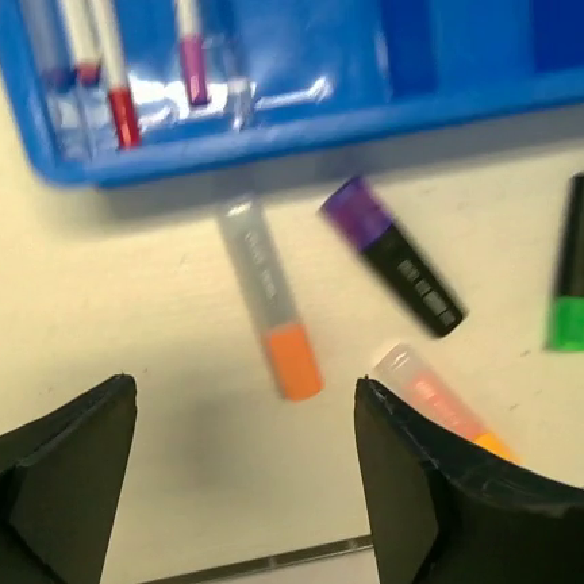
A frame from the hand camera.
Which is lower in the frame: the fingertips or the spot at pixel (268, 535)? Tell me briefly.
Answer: In the frame, the spot at pixel (268, 535) appears lower than the fingertips.
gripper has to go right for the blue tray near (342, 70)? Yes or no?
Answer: yes
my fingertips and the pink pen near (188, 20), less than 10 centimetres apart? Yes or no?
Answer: no
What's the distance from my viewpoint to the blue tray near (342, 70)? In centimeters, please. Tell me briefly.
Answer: It's about 27.9 centimetres away.
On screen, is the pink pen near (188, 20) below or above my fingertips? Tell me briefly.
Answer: In the photo, the pink pen near (188, 20) is above the fingertips.
